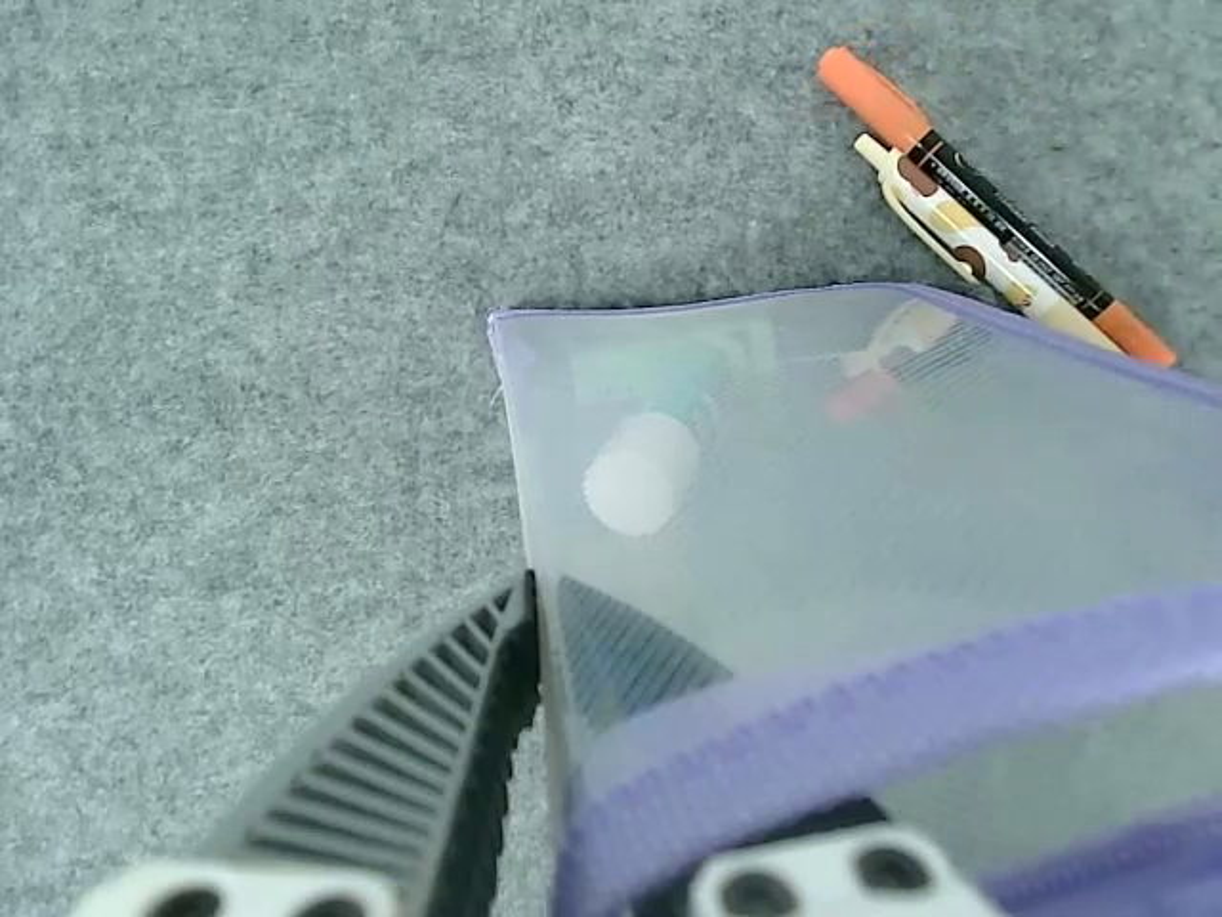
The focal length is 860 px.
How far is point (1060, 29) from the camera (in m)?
0.270
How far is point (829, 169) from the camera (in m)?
0.271
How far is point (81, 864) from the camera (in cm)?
26.6
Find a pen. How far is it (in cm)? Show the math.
Position in the image: (892, 115)
Edge pixels: (825, 54), (1168, 363)
Apparent size = √((1168 - 825)² + (363 - 54)²) = 462 px
True size ≈ 13.7 cm
Depth = focal length · true size / apparent size = 860 · 13.7 / 462 = 25.5 cm
